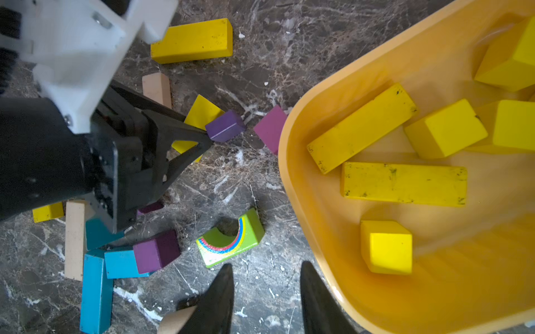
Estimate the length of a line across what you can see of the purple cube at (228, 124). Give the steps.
Real span ≈ 3.4 cm
Opposite edges: (209, 137), (240, 117)
Apparent span = sqrt((240 - 209)^2 + (137 - 117)^2) = 37 px
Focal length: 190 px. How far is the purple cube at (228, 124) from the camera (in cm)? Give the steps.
Depth = focal length * real span / apparent span = 190 * 3.4 / 37 = 17.5 cm
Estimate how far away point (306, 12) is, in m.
0.19
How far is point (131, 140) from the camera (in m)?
0.10
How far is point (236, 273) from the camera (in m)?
0.20
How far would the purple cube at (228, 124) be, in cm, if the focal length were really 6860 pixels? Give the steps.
Depth = focal length * real span / apparent span = 6860 * 3.4 / 37 = 630.4 cm
